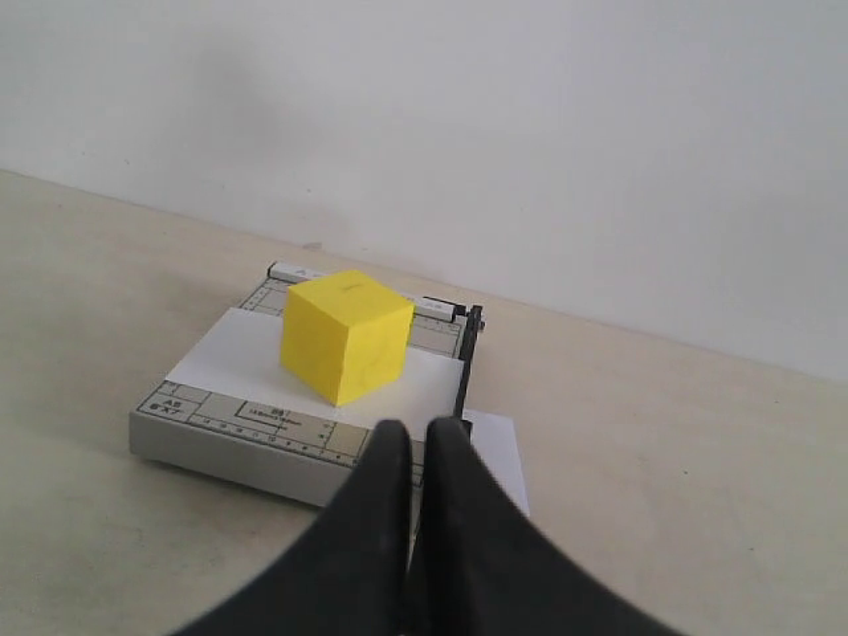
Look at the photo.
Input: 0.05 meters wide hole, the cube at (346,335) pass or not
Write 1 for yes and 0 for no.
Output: 0
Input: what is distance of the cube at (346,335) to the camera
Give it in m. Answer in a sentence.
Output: In camera coordinates, the cube at (346,335) has a depth of 0.40 meters.
